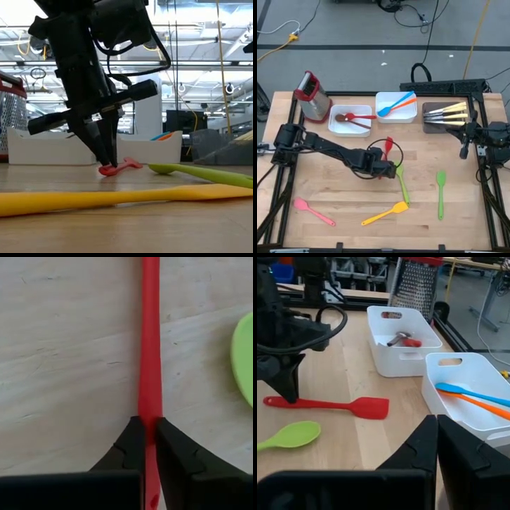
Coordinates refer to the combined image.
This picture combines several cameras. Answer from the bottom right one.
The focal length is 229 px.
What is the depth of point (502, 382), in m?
0.431
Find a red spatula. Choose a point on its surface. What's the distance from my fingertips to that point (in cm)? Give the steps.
Where the fingertips would meet: pixel (435, 424), depth ~ 10.9 cm
Red spatula: pixel (328, 404), depth ~ 40.1 cm
Forward = object depth - fingertip depth = 40.1 - 10.9 = 29.2 cm
Right of the fingertips ~ -16.0 cm
Down from the fingertips ~ 1.5 cm
Straight-line distance = sqrt(forward**2 + right**2 + down**2) = sqrt(29.2**2 + (-16.0)**2 + 1.5**2) = 33.3 cm
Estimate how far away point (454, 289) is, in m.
4.151
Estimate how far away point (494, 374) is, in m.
0.450
